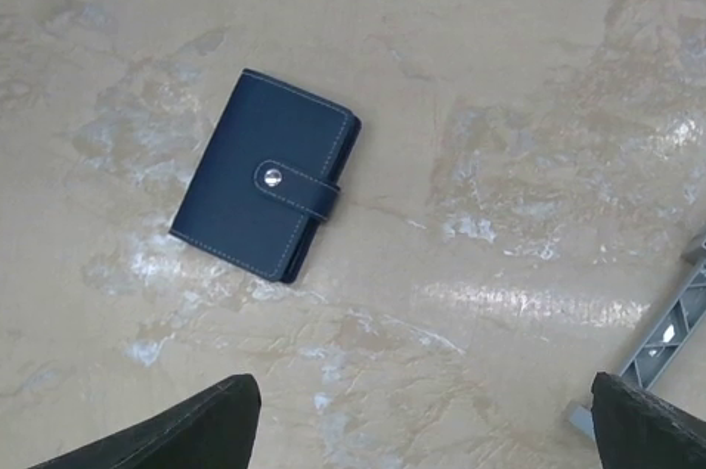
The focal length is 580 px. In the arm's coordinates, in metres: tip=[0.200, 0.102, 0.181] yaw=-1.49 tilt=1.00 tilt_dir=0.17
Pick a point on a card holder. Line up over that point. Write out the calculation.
Card holder: at (263, 190)
Where the gripper would land: (469, 387)
Gap right in the picture ≈ -0.108 m
Gap up in the picture ≈ 0.106 m
Picture right, in the arm's axes = (cos(yaw), sin(yaw)) = (cos(-1.49), sin(-1.49)) = (0.081, -0.997)
Picture up, in the arm's axes = (-sin(yaw), cos(yaw)) = (0.997, 0.081)
Move = gap right · picture right + gap up · picture up = -0.108 · (0.081, -0.997) + 0.106 · (0.997, 0.081) = (0.097, 0.116) m
Goal = tip + move = (0.200, 0.102) + (0.097, 0.116) = (0.297, 0.218) m
Length of the move = √(0.097² + 0.116²) = 0.151 m
Lined up already (within 0.02 m)? 0.151 ≥ 0.02, so no
